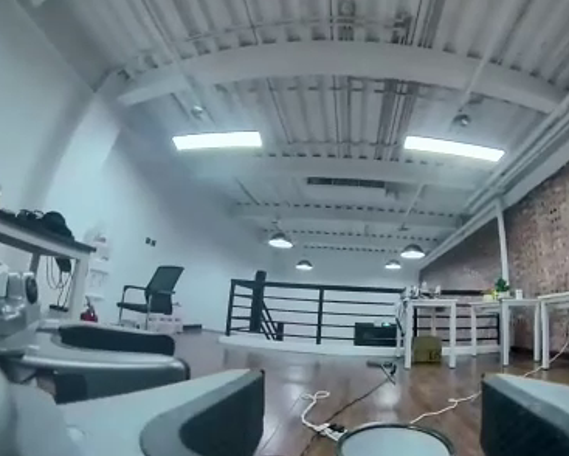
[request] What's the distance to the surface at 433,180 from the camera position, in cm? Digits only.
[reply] 316.5
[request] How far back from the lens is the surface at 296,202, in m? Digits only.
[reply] 5.540
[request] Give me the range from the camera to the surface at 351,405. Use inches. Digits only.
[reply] 45.2
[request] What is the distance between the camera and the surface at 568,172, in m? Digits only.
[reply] 1.404
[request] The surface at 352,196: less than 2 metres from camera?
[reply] No
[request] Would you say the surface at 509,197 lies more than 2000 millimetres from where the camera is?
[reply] Yes
